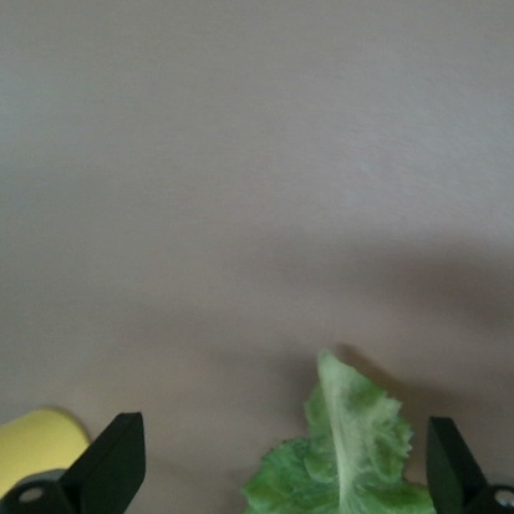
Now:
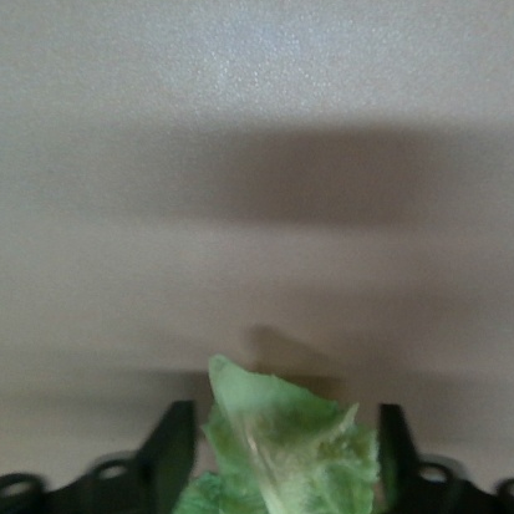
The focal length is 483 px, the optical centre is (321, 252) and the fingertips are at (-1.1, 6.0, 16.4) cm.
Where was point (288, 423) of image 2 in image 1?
[357, 399]
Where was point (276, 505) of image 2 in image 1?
[343, 459]
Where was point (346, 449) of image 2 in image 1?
[390, 430]
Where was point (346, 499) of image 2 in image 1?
[385, 466]
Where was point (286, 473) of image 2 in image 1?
[351, 433]
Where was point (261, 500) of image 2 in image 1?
[333, 455]
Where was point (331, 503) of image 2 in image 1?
[375, 464]
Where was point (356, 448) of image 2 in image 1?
[396, 431]
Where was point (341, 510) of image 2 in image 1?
[381, 472]
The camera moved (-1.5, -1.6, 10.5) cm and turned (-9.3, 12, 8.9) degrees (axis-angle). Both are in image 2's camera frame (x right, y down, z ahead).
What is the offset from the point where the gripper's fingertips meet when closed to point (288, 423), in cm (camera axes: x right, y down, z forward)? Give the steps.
In image 1: (357, 399)
Lens distortion: small
Without the rotation = (357, 399) rotated by (9.3, -12, -8.9) degrees = (272, 318)
Parallax in y = 318 − 423 = -105 px
Pixels from centre = 318 − 252 = 66 px
Depth = (focal length × move down − pixels from centre × move ahead) ÷ parallax = (483 × (-1.6) − 66 × 10.5) ÷ (-105) = (-772.8 − 693) ÷ (-105) = -1465.8 ÷ (-105) = 14.0 cm
Right of the camera = (x − centre x) × depth ÷ focal length = (288 − 321) × 14.0 ÷ 483 = -1.0 cm
Down from the camera = (y − centre y) × depth ÷ focal length = (423 − 252) × 14.0 ÷ 483 = 5.0 cm
Offset = (right, down, depth) − fingertips = (-1.0, 5.0, 14.0) − (-1.1, 6.0, 16.4) = (0.1, -1.0, -2.4) cm
Between the fingers? maybe
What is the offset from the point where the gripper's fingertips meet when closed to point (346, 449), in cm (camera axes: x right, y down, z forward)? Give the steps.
In image 1: (390, 430)
Lens distortion: small
Without the rotation = (390, 430) rotated by (9.3, -12, -8.9) degrees = (307, 339)
Parallax in y = 339 − 449 = -110 px
Pixels from centre = 339 − 252 = 87 px
Depth = (focal length × move down − pixels from centre × move ahead) ÷ parallax = (483 × (-1.6) − 87 × 10.5) ÷ (-110) = (-772.8 − 913.5) ÷ (-110) = -1686.3 ÷ (-110) = 15.3 cm
Right of the camera = (x − centre x) × depth ÷ focal length = (346 − 321) × 15.3 ÷ 483 = 0.8 cm
Down from the camera = (y − centre y) × depth ÷ focal length = (449 − 252) × 15.3 ÷ 483 = 6.2 cm
Offset = (right, down, depth) − fingertips = (0.8, 6.2, 15.3) − (-1.1, 6.0, 16.4) = (1.9, 0.2, -1.1) cm
Between the fingers? yes
